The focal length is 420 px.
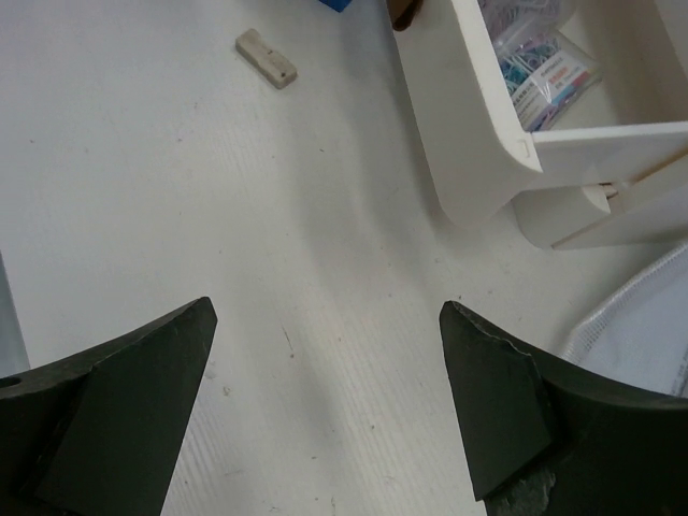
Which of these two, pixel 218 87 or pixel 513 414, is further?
pixel 218 87

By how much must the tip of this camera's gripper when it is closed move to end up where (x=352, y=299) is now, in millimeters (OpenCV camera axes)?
(12, 9, 158)

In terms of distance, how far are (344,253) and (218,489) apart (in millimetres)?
177

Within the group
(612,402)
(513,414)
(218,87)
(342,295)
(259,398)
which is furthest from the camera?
(218,87)

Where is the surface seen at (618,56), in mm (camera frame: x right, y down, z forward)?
(204, -155, 310)

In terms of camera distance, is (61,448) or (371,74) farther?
(371,74)

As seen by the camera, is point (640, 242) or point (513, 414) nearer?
point (513, 414)

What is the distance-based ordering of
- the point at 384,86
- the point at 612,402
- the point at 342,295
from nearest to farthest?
the point at 612,402, the point at 342,295, the point at 384,86

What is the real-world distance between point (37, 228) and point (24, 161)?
0.053 m

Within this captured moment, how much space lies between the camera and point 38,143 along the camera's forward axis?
303 mm

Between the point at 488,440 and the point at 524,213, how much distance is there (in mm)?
273

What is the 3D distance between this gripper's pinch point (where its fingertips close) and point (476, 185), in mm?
118

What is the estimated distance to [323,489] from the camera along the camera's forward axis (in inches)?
10.55

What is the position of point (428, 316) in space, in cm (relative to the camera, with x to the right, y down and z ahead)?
(6.2, 3.9, 31.2)

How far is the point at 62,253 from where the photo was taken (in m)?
0.284

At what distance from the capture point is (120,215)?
0.975 ft

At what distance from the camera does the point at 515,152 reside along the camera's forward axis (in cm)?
18.6

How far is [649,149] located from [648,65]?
0.330 ft

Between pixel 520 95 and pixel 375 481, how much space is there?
248 mm

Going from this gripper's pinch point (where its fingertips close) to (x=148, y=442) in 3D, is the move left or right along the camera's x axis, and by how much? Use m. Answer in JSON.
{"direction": "left", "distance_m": 0.041}

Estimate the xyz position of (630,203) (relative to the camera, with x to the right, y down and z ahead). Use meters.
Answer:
(0.189, -0.040, 0.275)

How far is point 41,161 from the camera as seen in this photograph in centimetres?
29.9

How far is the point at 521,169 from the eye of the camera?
188 mm

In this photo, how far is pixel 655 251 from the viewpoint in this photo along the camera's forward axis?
36.2 cm

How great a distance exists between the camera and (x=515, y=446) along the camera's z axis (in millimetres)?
87

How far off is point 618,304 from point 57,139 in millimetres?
450

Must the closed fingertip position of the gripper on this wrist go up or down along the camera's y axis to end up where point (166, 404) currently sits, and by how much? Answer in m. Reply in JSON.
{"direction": "down", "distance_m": 0.021}
